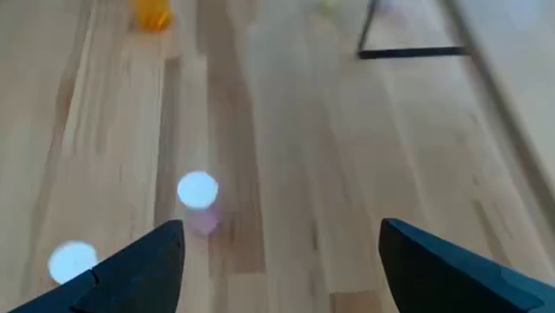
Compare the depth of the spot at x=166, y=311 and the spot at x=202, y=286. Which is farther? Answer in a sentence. In terms of distance to the camera, between the spot at x=166, y=311 and the spot at x=202, y=286 the larger belongs to the spot at x=202, y=286.
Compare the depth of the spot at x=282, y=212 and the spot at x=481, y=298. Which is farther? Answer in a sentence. In terms of distance to the camera, between the spot at x=282, y=212 and the spot at x=481, y=298 the larger belongs to the spot at x=282, y=212.
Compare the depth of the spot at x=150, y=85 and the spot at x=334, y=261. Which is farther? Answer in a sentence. In terms of distance to the camera, between the spot at x=150, y=85 and the spot at x=334, y=261 the larger belongs to the spot at x=150, y=85.
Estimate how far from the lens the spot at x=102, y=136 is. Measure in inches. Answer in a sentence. The distance from the camera to the spot at x=102, y=136 is 13.3 inches.
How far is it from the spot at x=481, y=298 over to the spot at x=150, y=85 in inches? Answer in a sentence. The spot at x=150, y=85 lies at a distance from the spot at x=481, y=298 of about 14.1 inches.
